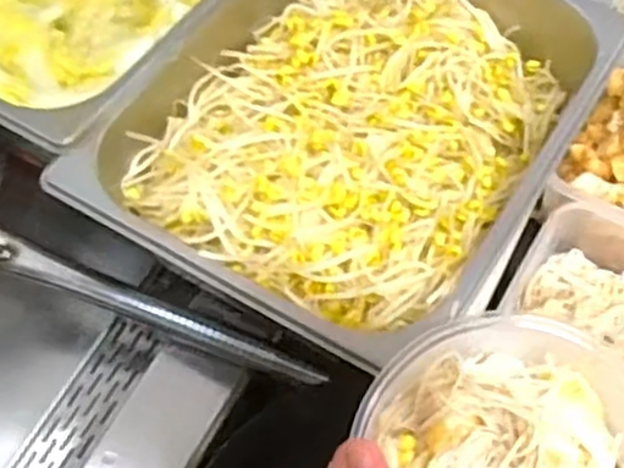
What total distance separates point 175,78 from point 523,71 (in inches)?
9.99

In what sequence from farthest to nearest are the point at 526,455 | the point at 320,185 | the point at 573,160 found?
the point at 573,160
the point at 320,185
the point at 526,455

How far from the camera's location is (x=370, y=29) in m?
0.59

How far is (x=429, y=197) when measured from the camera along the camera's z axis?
20.95 inches

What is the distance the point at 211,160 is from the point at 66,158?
0.09m

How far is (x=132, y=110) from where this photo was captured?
541mm

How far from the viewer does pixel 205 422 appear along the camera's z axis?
552mm

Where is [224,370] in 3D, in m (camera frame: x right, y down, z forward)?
(-0.060, 0.095, 0.566)

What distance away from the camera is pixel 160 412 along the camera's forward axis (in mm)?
557

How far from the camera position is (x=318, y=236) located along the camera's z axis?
49.7cm

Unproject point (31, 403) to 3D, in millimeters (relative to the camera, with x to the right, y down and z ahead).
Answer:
(-202, 124, 606)

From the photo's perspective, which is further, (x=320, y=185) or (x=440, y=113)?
(x=440, y=113)

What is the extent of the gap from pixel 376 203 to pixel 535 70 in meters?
0.18

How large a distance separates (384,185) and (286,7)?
17.1cm

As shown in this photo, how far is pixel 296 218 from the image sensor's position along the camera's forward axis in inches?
19.70

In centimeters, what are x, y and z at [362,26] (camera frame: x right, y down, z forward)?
(3.8, -15.0, 59.6)

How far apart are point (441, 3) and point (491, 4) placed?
3.8 centimetres

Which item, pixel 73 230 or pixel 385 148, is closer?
pixel 385 148

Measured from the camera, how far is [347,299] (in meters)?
0.48

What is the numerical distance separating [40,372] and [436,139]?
0.34 metres

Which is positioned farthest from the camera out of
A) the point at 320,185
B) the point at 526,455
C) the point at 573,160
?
the point at 573,160

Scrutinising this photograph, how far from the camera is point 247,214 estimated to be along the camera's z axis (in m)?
0.50

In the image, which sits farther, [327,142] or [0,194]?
[0,194]
